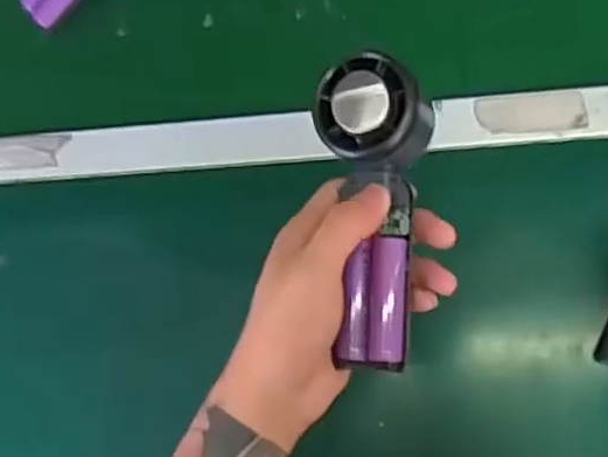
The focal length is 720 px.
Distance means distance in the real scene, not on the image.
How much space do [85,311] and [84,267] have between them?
0.168 ft

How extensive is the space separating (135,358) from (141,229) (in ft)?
0.517

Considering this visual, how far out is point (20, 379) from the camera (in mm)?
764

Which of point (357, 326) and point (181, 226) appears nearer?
point (357, 326)

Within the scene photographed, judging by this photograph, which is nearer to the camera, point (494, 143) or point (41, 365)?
point (494, 143)

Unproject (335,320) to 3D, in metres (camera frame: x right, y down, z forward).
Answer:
(0.016, 0.048, 0.365)

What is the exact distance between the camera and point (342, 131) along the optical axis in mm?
380

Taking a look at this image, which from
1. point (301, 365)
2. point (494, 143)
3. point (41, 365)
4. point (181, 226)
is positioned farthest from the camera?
point (181, 226)

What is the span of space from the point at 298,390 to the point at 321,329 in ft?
0.114

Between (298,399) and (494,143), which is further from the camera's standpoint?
(494,143)

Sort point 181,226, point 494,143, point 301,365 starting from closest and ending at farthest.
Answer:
point 301,365 → point 494,143 → point 181,226

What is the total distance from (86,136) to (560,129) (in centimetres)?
40.0

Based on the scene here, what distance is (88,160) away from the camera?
25.67 inches

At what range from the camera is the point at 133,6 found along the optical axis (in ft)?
2.181

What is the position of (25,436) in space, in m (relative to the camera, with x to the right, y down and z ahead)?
(-0.300, 0.225, 0.763)

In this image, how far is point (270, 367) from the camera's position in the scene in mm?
354

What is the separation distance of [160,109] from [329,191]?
31.4 centimetres

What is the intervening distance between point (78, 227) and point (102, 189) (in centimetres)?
5.4

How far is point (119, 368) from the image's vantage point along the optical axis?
2.832ft

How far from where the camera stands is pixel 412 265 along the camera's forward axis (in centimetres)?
38.8

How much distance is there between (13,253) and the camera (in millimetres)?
772

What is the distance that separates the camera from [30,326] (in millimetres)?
783

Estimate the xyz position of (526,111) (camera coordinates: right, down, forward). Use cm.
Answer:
(18.3, -9.3, 59.7)
